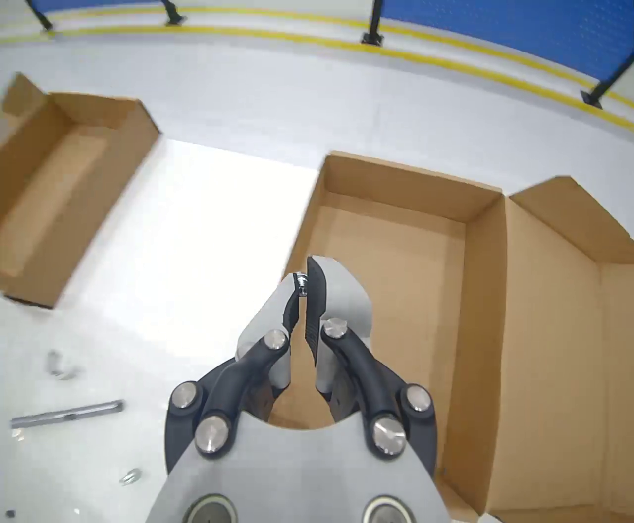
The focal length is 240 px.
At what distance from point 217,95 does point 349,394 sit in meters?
1.49

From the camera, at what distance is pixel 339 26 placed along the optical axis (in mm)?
1279

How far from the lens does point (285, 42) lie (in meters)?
1.26

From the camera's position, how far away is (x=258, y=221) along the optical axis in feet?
1.13

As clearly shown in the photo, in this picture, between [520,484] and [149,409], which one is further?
[149,409]

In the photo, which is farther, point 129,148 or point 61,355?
point 129,148

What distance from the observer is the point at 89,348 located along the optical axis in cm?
28.1

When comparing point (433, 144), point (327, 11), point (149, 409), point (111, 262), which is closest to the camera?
point (149, 409)

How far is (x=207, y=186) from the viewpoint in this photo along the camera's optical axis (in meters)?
0.37

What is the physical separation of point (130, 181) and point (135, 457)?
372mm

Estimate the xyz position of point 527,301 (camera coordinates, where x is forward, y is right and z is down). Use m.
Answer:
(0.233, 0.221, 0.045)

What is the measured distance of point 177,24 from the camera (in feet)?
4.36

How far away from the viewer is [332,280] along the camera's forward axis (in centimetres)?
10.1

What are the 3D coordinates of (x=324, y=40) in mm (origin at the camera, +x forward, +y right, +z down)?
(1236, 76, -1184)

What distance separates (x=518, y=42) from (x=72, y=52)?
2.63m

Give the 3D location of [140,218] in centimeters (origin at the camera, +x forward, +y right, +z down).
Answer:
(35.0, -25.3, -5.8)

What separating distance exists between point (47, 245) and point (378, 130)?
3.880ft

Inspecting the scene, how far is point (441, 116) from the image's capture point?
3.627 feet

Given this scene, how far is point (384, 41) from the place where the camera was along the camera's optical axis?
3.921 feet

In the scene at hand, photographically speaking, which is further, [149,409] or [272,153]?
[272,153]

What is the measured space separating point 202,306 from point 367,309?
0.26 m

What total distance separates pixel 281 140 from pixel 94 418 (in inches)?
43.63

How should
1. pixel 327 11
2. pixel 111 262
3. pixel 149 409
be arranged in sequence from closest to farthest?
pixel 149 409
pixel 111 262
pixel 327 11
